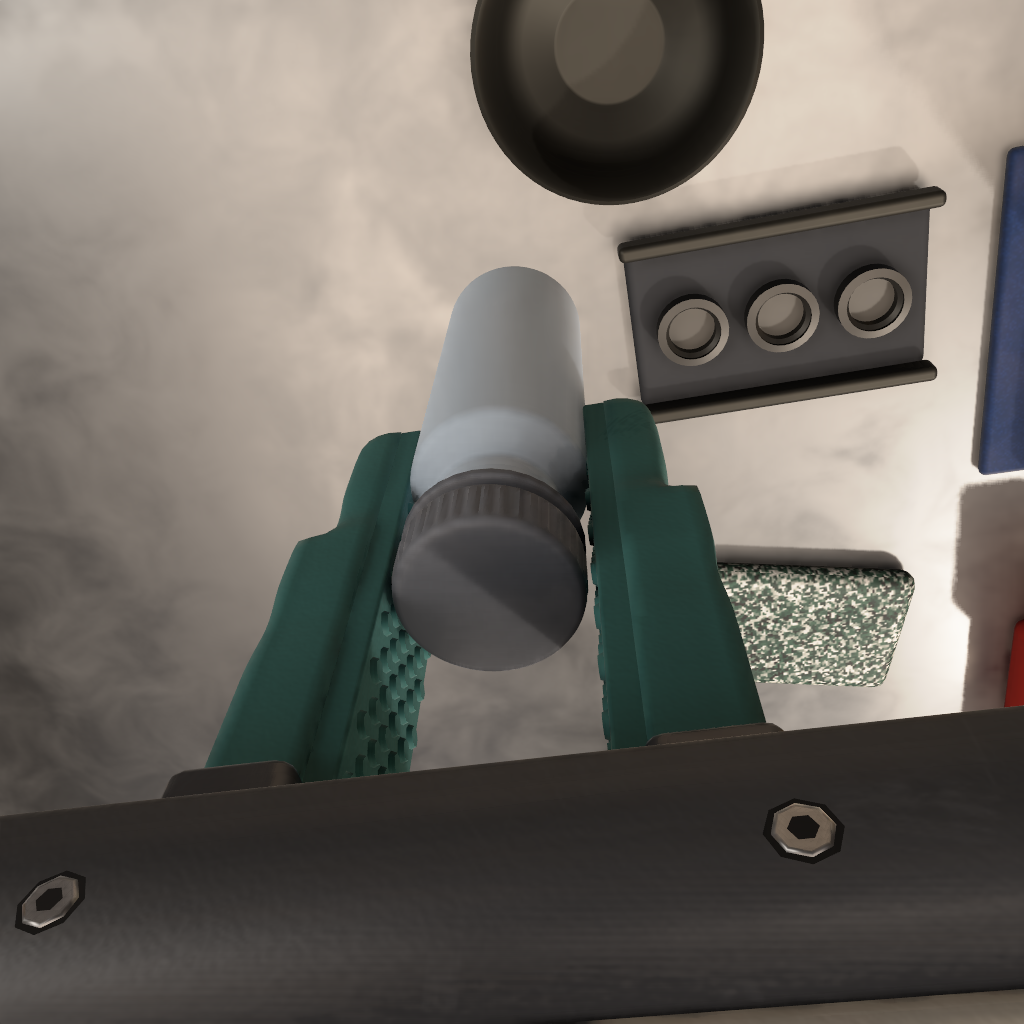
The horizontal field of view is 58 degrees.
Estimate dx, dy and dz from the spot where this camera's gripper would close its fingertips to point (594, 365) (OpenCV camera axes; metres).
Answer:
(0.045, -0.073, 0.353)

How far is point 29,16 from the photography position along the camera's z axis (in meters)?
0.423

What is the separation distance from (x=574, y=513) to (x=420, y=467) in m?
0.025

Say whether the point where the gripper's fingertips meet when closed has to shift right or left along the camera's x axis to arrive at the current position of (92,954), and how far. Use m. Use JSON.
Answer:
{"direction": "left", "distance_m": 0.027}

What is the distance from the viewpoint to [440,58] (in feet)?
1.403

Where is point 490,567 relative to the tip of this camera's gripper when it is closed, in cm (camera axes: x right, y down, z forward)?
(-0.3, 1.4, -4.4)

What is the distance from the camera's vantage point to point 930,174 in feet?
1.472

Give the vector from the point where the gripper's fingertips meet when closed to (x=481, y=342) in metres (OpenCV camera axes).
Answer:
(-0.005, -0.020, -0.005)

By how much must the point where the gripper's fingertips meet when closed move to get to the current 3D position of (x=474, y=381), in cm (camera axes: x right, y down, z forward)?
(-0.6, -1.2, -1.7)

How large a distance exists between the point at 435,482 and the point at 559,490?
0.017 metres

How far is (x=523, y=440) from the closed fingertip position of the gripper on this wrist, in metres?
0.028

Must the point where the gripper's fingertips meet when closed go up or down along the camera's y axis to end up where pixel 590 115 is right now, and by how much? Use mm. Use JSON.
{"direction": "up", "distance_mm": 177}

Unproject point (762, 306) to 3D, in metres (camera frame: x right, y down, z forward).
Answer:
(0.128, -0.105, 0.472)

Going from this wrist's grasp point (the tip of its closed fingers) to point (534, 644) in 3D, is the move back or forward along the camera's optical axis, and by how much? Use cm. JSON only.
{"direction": "back", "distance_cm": 3.8}

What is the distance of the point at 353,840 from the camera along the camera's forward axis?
63mm

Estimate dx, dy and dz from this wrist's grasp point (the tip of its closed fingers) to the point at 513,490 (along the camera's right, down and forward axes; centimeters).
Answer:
(0.0, 0.4, -4.1)

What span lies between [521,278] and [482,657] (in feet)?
0.274

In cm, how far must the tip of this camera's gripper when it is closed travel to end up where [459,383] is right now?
2.1

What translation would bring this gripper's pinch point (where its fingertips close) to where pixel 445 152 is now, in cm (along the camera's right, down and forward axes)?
(-3.2, -16.8, 29.7)

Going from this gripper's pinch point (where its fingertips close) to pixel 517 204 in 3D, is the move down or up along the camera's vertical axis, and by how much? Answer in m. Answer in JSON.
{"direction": "up", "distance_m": 0.146}
